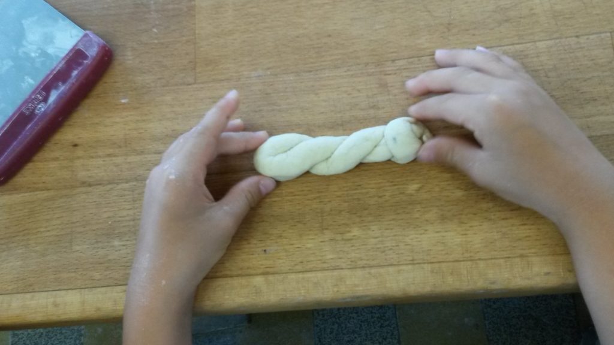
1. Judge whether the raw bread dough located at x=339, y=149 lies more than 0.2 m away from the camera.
yes
